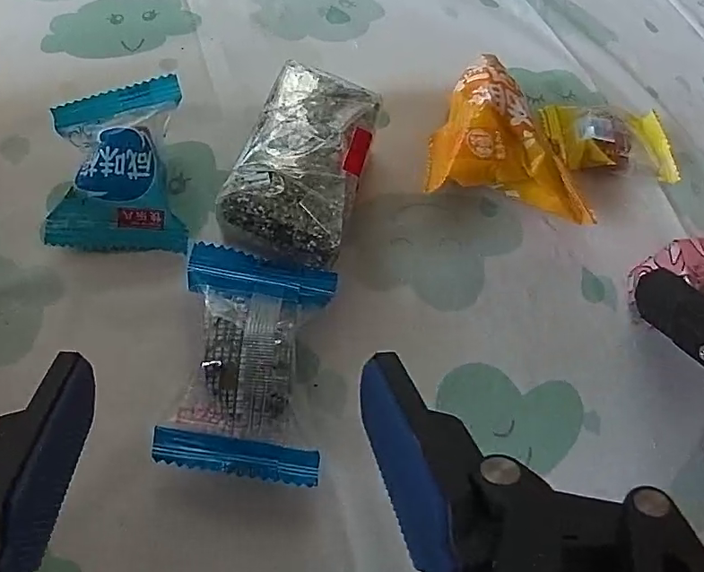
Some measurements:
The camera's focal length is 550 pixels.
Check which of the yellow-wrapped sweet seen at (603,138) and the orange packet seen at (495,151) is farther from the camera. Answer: the yellow-wrapped sweet
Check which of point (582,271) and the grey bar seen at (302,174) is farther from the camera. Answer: point (582,271)
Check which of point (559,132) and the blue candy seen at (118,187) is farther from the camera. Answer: point (559,132)
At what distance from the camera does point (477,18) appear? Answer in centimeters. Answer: ~25.0 centimeters
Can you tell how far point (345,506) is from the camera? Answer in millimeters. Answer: ~142 millimeters
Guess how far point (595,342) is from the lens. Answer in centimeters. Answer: ~18.2 centimeters
